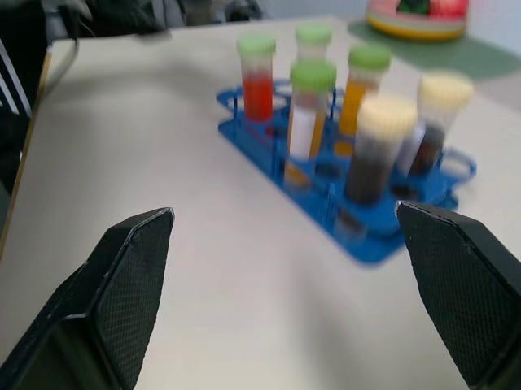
Planning a pinch grasp on the white label seen at 304,118: how wide is it, in millimetres?
Answer: 17mm
Estimate how far from the lens the white label seen at 304,118 is. (Unit: millimetres)
Answer: 252mm
distance from the green cap seen at 312,75 to the white label seen at 304,118, in millimetres?
Answer: 33mm
i need the depth for the green cap seen at 312,75
(Unit: millimetres)
Answer: 232mm
